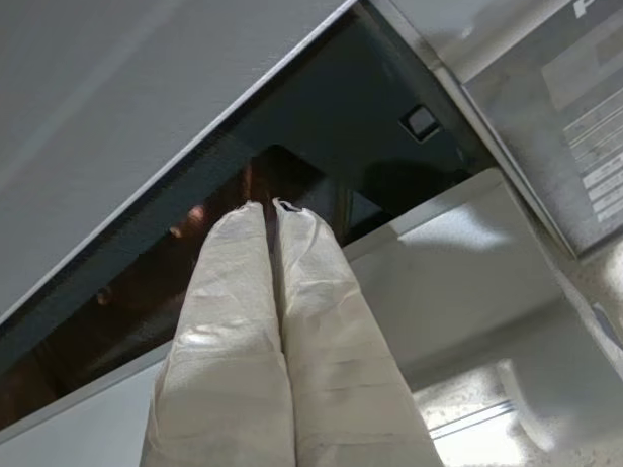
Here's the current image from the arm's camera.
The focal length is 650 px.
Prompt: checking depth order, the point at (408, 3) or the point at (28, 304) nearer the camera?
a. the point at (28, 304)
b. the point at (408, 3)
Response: b

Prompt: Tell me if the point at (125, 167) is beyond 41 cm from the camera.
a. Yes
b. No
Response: b

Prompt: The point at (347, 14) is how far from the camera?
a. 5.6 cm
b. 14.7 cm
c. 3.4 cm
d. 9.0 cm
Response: b

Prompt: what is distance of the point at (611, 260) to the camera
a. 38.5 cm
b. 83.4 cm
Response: a

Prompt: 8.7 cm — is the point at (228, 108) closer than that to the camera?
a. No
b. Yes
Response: a

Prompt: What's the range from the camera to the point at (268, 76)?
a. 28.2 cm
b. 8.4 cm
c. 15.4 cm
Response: c

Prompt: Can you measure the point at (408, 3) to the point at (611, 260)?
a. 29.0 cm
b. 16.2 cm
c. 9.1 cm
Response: a

